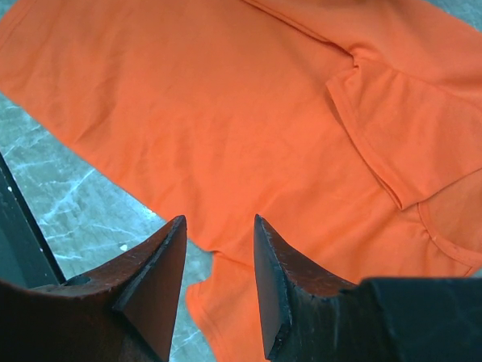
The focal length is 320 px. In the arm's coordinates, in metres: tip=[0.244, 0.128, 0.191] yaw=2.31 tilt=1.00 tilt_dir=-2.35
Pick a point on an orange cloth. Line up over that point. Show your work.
Orange cloth: pixel (321, 113)
Spot straight below the gripper: (240, 223)
Gap right in the picture ≈ 0.087 m
Gap up in the picture ≈ 0.116 m
Picture right, in the arm's axes = (cos(yaw), sin(yaw)) = (cos(2.31), sin(2.31)) = (-0.674, 0.739)
Picture up, in the arm's axes = (-sin(yaw), cos(yaw)) = (-0.739, -0.674)
Move = gap right * picture right + gap up * picture up = 0.087 * (-0.674, 0.739) + 0.116 * (-0.739, -0.674) = (-0.144, -0.014) m
Target = tip + move = (0.244, 0.128) + (-0.144, -0.014) = (0.100, 0.114) m
Distance to move = sqrt((-0.144)^2 + (-0.014)^2) = 0.145 m
Already lined up (within 0.02 m)? 0.145 >= 0.02, so no
